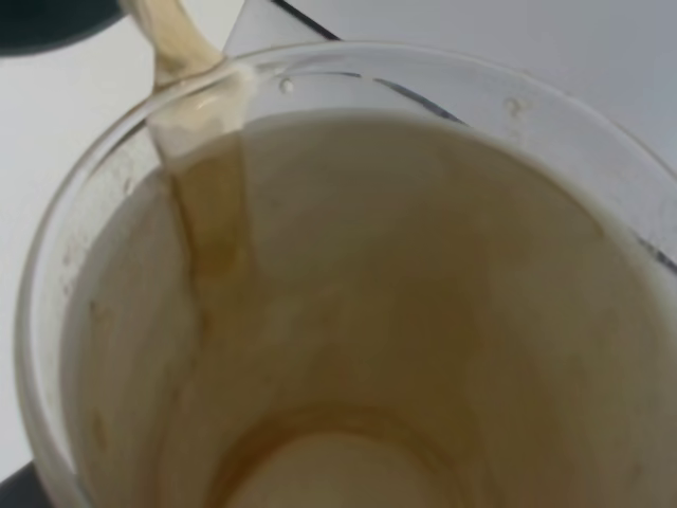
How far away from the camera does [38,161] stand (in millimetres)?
220

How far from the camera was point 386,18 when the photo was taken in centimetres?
34.6

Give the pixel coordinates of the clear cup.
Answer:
(349, 318)
